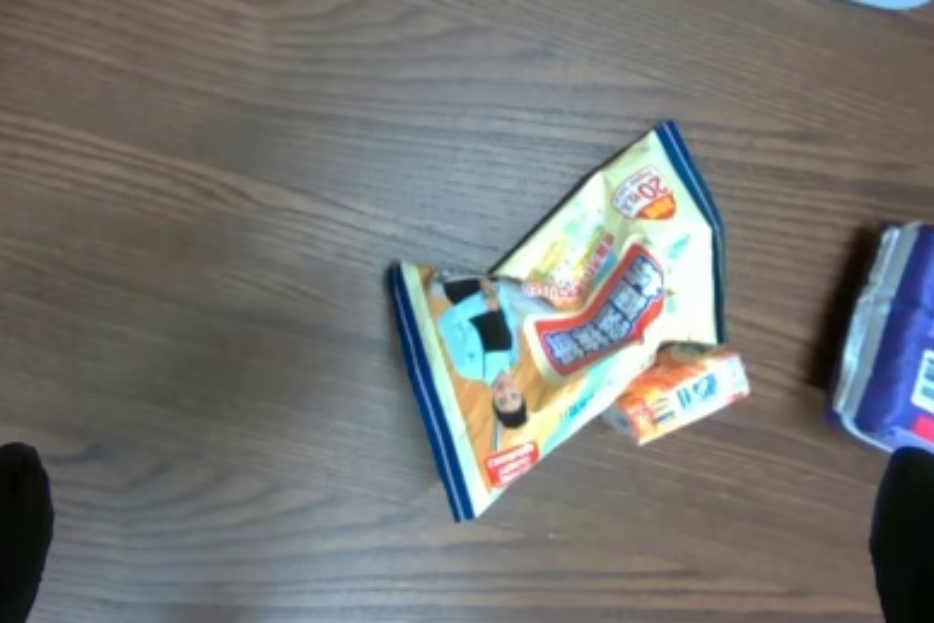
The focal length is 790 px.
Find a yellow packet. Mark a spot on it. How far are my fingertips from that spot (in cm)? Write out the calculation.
Where the fingertips would meet: pixel (443, 492), depth ~ 9.5 cm
Yellow packet: pixel (529, 336), depth ~ 42.0 cm
Forward = object depth - fingertip depth = 42.0 - 9.5 = 32.5 cm
Right of the fingertips ~ 4.3 cm
Down from the fingertips ~ 3.2 cm
Total distance = sqrt(forward**2 + right**2 + down**2) = sqrt(32.5**2 + 4.3**2 + 3.2**2) = 32.9 cm
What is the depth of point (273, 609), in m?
0.44
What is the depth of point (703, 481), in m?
0.48
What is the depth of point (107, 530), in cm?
42.3
